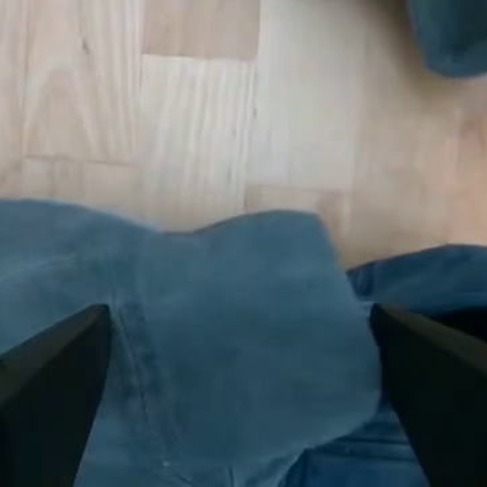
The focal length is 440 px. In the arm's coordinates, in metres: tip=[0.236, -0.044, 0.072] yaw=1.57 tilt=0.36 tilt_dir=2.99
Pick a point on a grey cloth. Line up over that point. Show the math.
Grey cloth: pixel (242, 383)
Going straight down, the gripper lands at: (233, 316)
Gap right in the image ≈ 0.002 m
Gap up in the image ≈ -0.017 m
Image right, in the arm's axes = (cos(yaw), sin(yaw)) = (cos(1.57), sin(1.57)) = (0.001, 1.000)
Image up, in the arm's axes = (-sin(yaw), cos(yaw)) = (-1.000, 0.001)
Move = gap right × image right + gap up × image up = 0.002 × (0.001, 1.000) + (-0.017) × (-1.000, 0.001) = (0.017, 0.002) m
New position = tip + move = (0.236, -0.044) + (0.017, 0.002) = (0.253, -0.042) m
Length of the move = √(0.017² + 0.002²) = 0.017 m
Lined up already (within 0.02 m)? 0.017 < 0.02, so yes
